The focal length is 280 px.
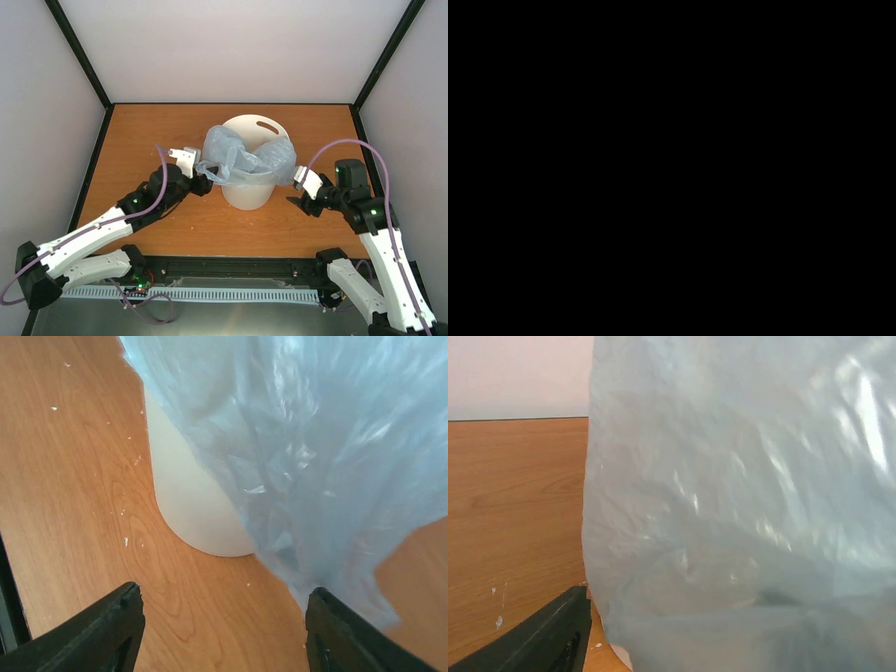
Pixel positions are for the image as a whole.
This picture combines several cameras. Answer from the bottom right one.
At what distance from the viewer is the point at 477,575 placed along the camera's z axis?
1.039 ft

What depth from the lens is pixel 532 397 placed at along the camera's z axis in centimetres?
52.6

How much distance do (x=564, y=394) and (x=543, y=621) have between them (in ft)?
1.889

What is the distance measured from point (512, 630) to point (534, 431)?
0.531 meters

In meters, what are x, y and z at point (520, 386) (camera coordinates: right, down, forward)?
(-0.276, -0.219, 0.502)

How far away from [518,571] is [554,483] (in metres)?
0.160

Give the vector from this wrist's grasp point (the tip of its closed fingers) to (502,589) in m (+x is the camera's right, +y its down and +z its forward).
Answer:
(-0.195, 0.063, 0.220)

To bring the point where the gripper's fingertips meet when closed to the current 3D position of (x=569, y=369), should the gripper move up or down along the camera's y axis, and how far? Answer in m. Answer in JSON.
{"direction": "up", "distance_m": 0.294}

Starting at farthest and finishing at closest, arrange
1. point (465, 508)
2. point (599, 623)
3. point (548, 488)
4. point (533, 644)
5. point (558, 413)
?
point (558, 413), point (548, 488), point (465, 508), point (599, 623), point (533, 644)

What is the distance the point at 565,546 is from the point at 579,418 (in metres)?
0.325

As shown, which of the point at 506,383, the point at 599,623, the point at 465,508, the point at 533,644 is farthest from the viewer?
the point at 506,383

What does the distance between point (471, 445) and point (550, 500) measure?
0.174 metres

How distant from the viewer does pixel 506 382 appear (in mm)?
485

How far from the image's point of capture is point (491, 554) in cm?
33.7

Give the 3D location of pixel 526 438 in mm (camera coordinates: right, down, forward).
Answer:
(-262, -121, 495)

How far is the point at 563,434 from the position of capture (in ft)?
1.753

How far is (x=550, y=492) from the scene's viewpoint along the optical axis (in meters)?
0.431

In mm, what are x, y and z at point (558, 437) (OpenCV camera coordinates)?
(-214, -129, 523)

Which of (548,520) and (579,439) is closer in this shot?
(548,520)

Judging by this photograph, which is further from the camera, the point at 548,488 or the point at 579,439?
the point at 579,439

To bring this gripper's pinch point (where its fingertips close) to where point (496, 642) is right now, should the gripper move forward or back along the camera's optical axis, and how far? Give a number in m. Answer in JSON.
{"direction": "back", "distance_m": 0.037}

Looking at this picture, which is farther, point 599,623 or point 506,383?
point 506,383

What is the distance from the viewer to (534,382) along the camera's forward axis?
20.02 inches

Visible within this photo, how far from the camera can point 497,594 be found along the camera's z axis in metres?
0.309

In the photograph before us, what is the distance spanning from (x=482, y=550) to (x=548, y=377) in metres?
0.346

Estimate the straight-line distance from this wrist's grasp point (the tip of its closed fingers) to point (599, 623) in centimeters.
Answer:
26.5

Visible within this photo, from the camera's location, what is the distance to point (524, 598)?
1.033 ft
